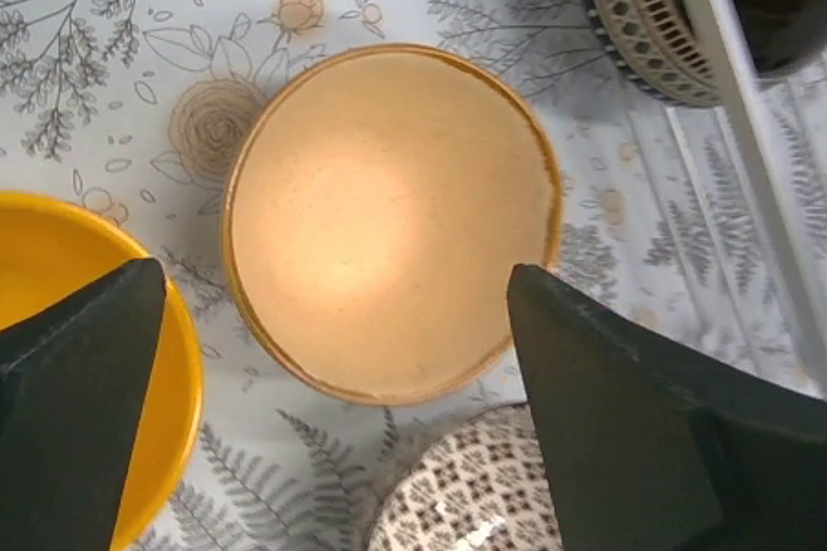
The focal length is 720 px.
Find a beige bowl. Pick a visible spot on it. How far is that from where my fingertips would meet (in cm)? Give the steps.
Where the fingertips would meet: pixel (334, 280), depth: about 14.9 cm
Beige bowl: pixel (390, 222), depth: about 27.4 cm
Forward = object depth - fingertip depth = 27.4 - 14.9 = 12.5 cm
Right of the fingertips: about 2.0 cm
Down from the fingertips: about -0.7 cm
Total distance = sqrt(forward^2 + right^2 + down^2) = sqrt(12.5^2 + 2.0^2 + (-0.7)^2) = 12.7 cm
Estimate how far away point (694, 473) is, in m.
0.072
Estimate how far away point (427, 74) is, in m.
0.230
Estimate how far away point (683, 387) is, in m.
0.082
